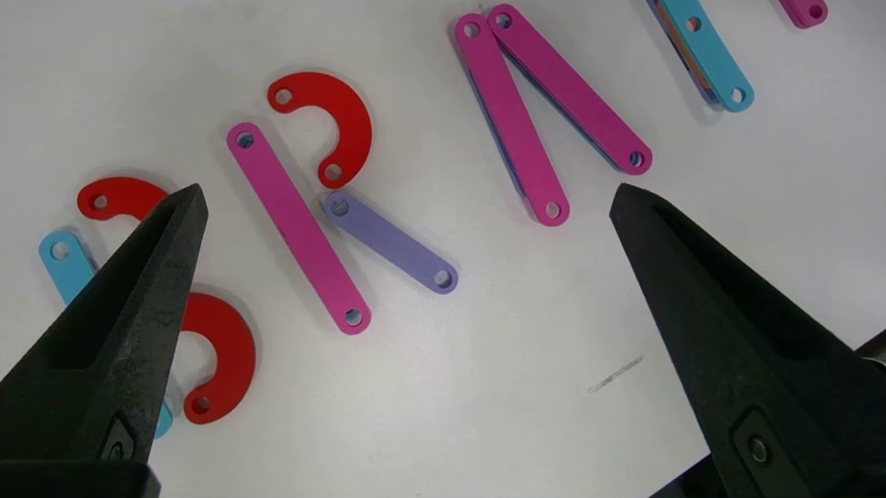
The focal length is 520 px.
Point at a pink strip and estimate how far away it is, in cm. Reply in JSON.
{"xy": [278, 195], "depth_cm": 28.5}
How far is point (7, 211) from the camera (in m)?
0.280
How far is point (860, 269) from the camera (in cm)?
32.7
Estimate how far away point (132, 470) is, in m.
0.062
